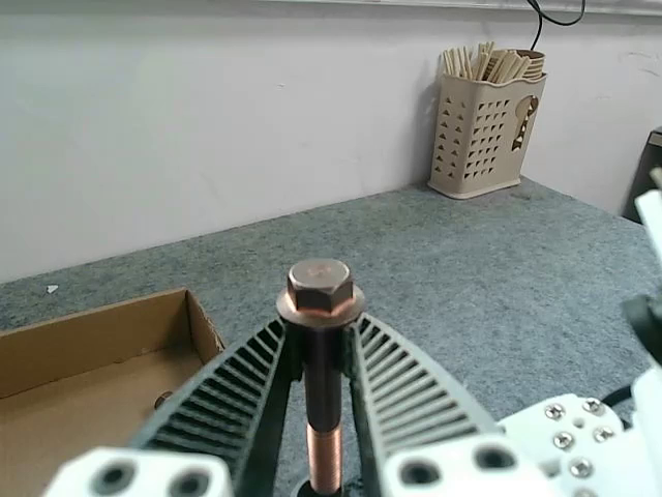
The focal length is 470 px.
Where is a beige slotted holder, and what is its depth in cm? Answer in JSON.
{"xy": [486, 118], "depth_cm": 64.5}
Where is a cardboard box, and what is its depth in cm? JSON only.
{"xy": [84, 375], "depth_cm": 33.0}
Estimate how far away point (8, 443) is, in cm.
27.9
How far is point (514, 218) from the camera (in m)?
0.628
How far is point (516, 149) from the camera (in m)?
0.721
